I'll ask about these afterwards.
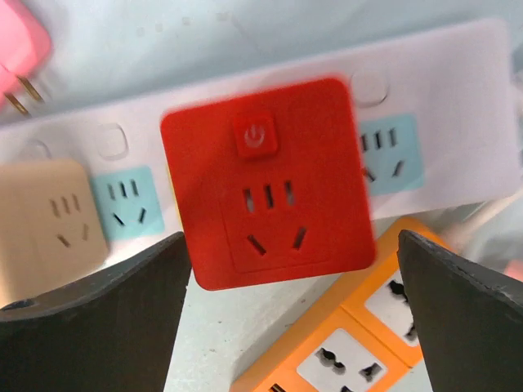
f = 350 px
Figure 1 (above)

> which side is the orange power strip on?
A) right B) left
A
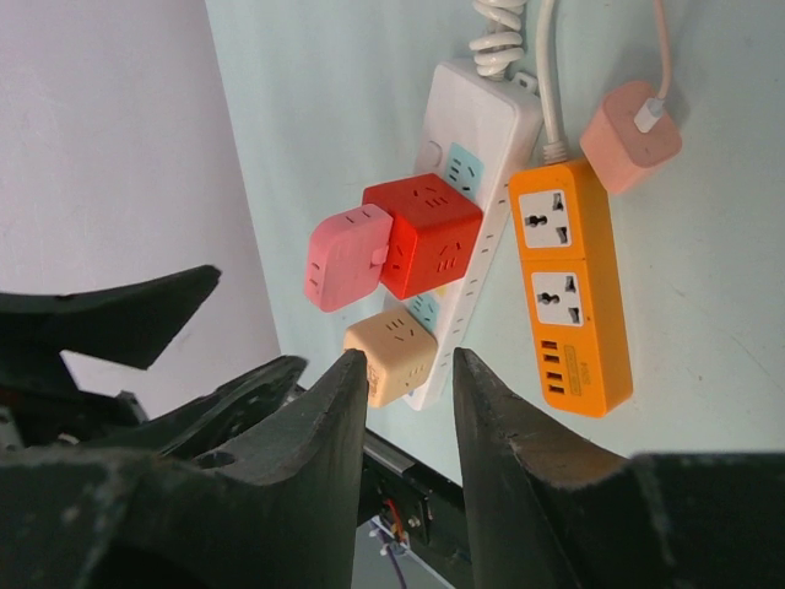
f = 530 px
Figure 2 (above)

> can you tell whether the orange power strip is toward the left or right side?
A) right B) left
A
